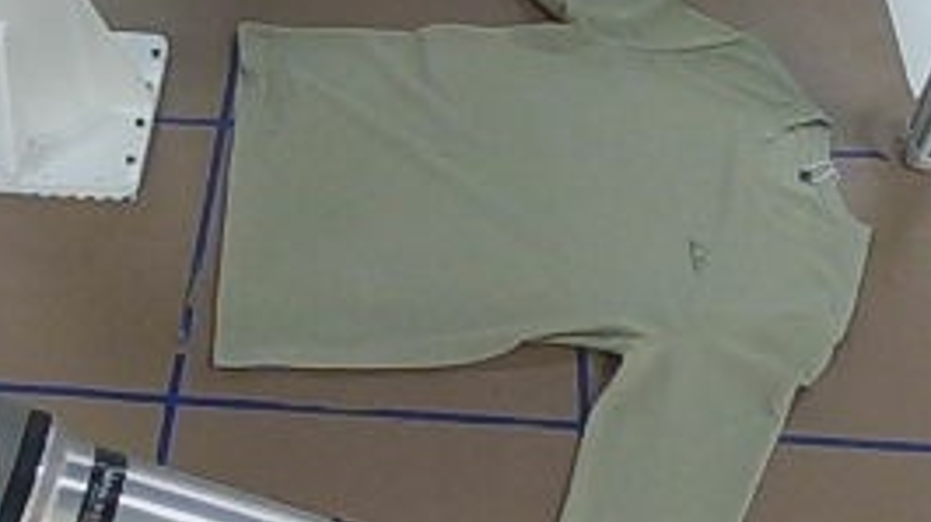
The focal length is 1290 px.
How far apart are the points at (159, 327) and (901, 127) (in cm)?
85.0
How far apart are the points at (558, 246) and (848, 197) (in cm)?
33.7
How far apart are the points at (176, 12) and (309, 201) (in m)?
0.370
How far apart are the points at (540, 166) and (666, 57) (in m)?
0.249
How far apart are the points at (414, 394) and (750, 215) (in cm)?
44.1
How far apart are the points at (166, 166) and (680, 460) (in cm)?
65.5
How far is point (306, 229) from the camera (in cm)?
138.5
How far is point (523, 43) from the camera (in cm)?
155.8
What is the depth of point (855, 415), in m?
1.251
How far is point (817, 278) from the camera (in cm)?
134.3
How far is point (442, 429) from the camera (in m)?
1.236
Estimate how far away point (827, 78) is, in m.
1.530
